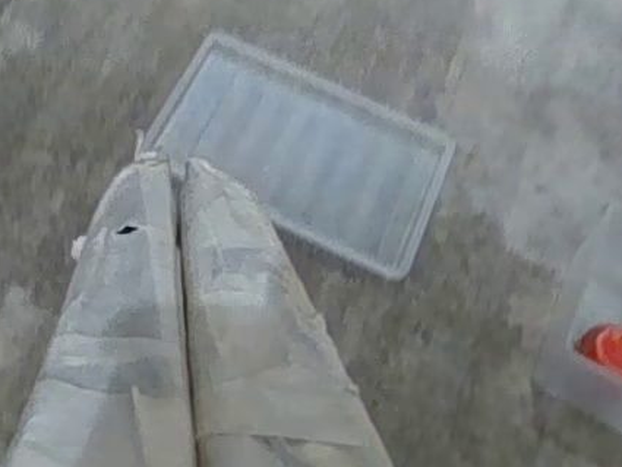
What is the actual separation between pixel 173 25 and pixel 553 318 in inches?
18.45

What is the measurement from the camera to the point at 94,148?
0.89 meters

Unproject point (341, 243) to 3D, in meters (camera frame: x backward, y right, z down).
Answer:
(-0.913, 0.023, 0.010)

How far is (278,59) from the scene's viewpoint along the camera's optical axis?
1.01m

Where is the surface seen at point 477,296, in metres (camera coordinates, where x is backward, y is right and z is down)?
(-0.930, 0.145, 0.059)

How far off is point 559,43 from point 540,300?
0.34 m

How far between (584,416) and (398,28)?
1.469 feet

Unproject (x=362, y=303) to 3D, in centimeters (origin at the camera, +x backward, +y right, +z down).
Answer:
(-88.8, 4.1, 6.4)

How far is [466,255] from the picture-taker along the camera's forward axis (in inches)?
37.50

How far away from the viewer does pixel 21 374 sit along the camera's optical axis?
750 mm

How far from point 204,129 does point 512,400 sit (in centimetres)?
37.2

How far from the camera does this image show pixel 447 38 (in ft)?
3.60

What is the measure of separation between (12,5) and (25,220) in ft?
0.86

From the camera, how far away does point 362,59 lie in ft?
3.43

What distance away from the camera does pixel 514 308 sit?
93.7 centimetres

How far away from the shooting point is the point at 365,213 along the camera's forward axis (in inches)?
36.99

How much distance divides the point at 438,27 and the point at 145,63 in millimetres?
340

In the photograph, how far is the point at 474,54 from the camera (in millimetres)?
1097
